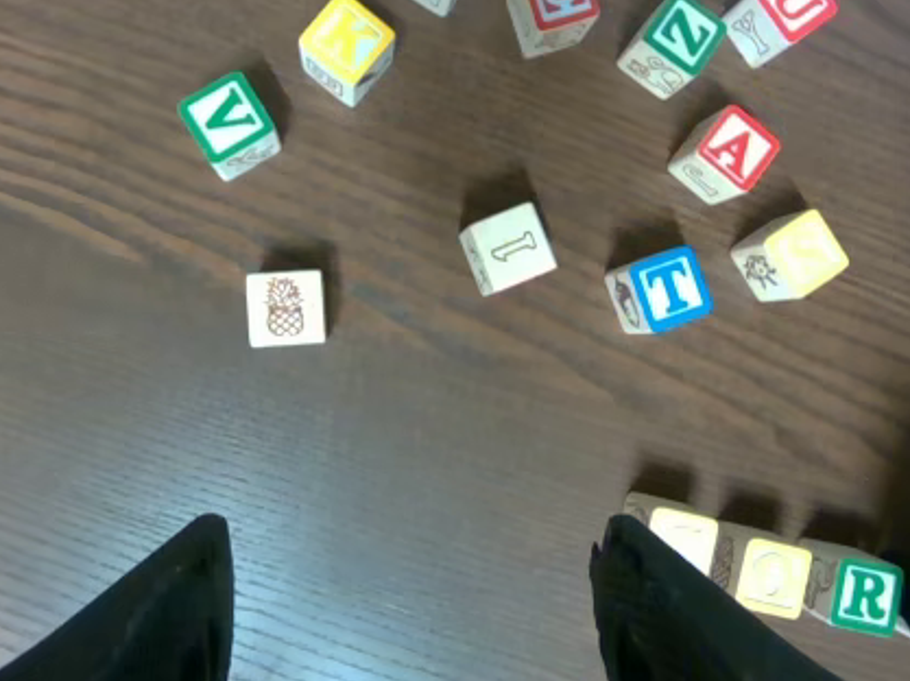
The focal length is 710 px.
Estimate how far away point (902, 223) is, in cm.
34.5
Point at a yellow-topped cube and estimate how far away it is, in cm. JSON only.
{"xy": [348, 40], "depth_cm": 29.6}
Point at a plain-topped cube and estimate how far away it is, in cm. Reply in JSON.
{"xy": [503, 241], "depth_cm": 29.7}
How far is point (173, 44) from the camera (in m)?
0.321
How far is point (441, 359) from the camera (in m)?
0.324
